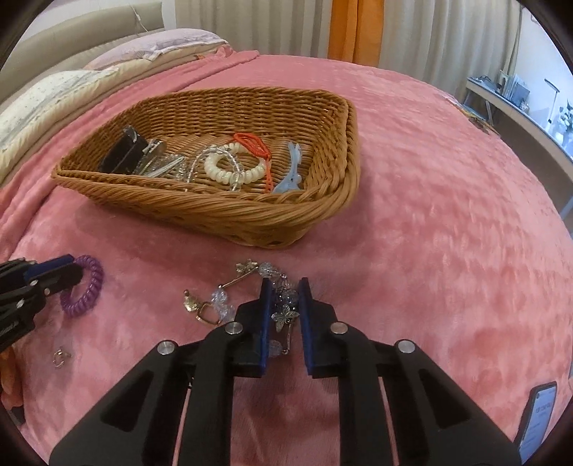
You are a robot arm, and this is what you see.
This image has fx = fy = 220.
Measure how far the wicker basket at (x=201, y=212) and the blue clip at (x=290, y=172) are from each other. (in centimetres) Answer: 9.0
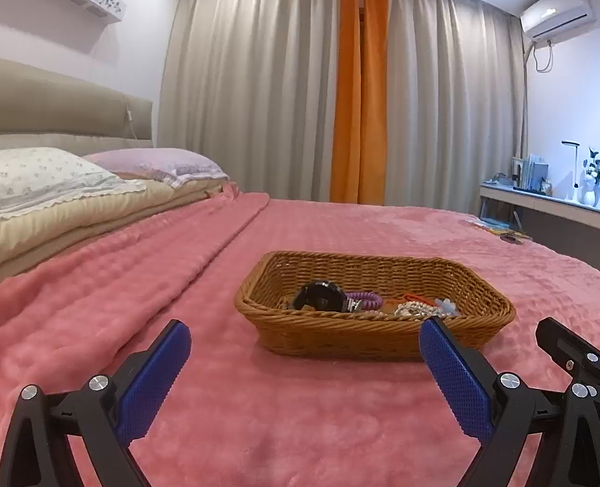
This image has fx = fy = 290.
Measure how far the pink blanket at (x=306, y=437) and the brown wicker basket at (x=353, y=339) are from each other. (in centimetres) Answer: 10.0
